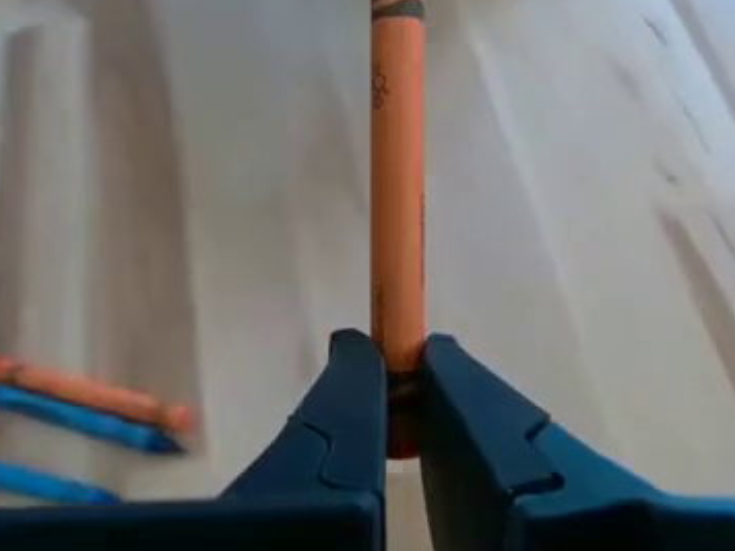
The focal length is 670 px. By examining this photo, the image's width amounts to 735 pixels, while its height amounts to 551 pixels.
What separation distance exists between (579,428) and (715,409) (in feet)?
0.14

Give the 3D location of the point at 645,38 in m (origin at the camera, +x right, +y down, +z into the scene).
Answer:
(0.118, -0.102, 0.285)

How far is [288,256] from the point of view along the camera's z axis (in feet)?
0.86

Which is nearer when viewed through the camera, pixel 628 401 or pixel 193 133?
pixel 628 401

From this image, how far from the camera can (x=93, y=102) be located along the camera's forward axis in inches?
12.04

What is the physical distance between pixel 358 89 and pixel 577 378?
0.15 meters

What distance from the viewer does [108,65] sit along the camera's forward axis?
31.4 cm

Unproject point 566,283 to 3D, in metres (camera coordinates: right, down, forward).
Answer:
(0.072, 0.003, 0.245)

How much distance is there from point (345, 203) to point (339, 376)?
18.6 cm

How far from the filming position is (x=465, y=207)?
26.2cm

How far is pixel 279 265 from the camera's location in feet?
0.86

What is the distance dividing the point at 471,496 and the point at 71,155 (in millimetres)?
277

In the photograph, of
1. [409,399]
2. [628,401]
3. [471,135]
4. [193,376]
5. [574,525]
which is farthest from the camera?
[471,135]

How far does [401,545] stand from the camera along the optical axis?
217mm

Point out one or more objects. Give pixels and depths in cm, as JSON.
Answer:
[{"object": "orange crayon", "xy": [395, 124], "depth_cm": 10.0}]

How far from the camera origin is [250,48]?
308 millimetres

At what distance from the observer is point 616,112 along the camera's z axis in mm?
272

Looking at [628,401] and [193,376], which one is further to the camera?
[193,376]
